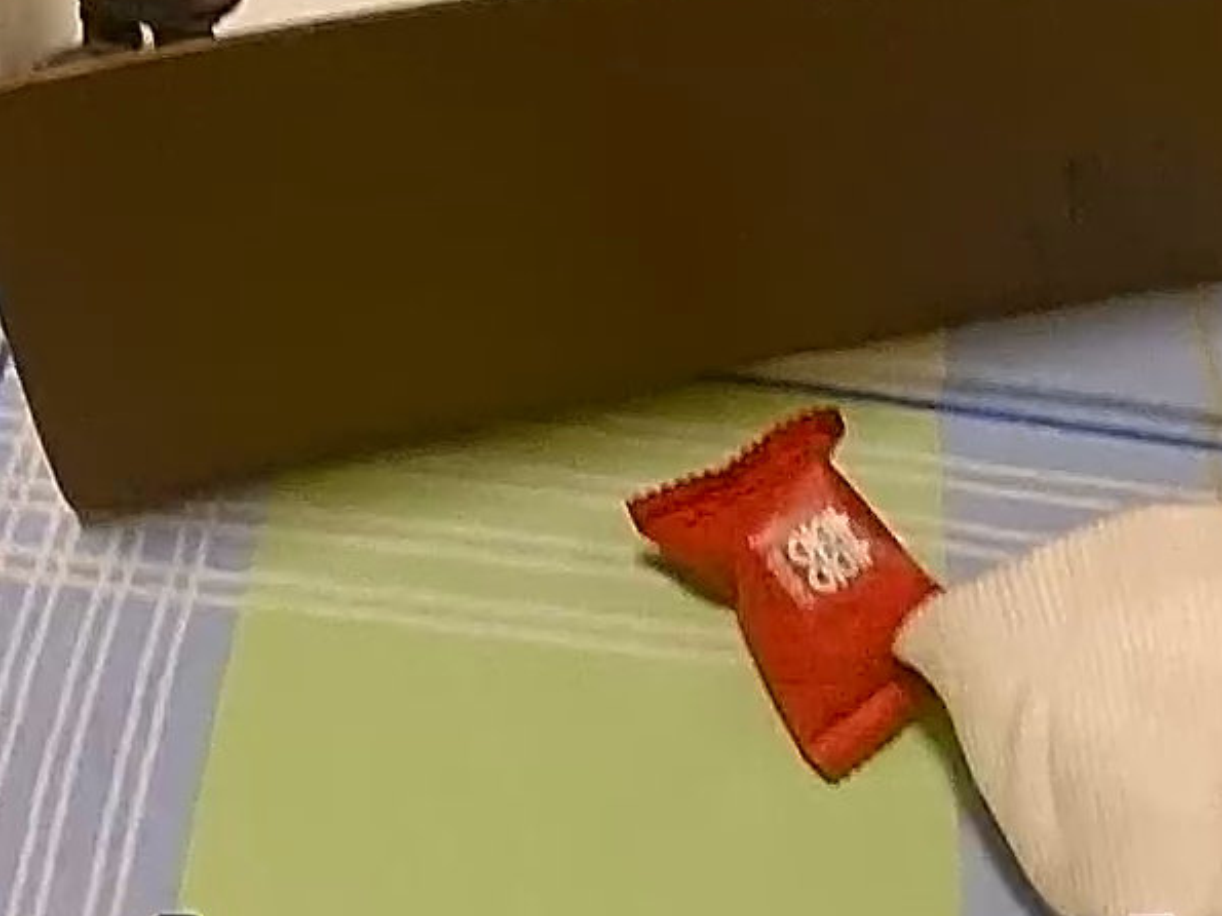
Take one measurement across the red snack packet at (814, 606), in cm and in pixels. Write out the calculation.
Physical size ≈ 6.5 cm
Edges: (730, 459), (890, 739)
Apparent size = sqrt((890 - 730)^2 + (739 - 459)^2) = 322 px
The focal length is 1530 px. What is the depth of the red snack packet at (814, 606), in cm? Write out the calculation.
Distance = focal length * physical size / apparent size = 1530 * 6.5 / 322 = 30.9 cm
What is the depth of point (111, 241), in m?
0.244
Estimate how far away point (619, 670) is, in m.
0.309
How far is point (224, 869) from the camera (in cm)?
27.4
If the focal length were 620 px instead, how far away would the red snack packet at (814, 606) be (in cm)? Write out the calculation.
Distance = focal length * physical size / apparent size = 620 * 6.5 / 322 = 12.5 cm
